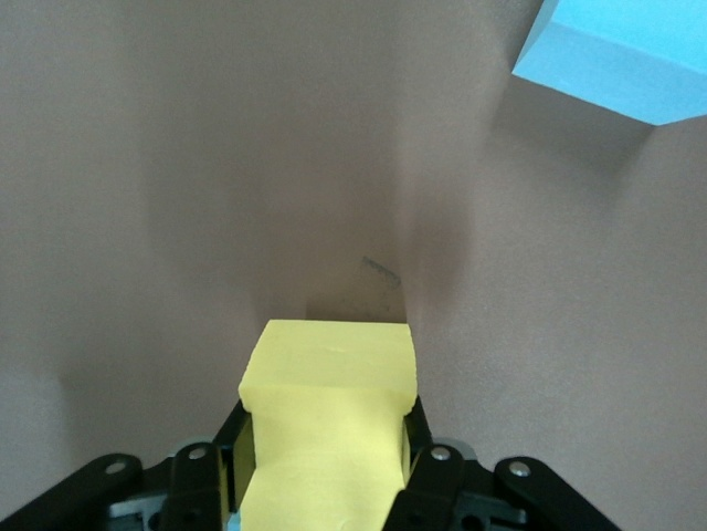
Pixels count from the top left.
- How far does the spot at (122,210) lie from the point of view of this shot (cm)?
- 20.5 cm
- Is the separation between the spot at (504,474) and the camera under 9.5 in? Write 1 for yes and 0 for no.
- 1
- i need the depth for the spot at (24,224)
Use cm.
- 21.4 cm
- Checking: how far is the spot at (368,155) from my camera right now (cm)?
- 18.2 cm
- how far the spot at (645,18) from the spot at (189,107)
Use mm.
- 170 mm
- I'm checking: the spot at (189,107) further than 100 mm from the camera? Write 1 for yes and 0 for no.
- 1
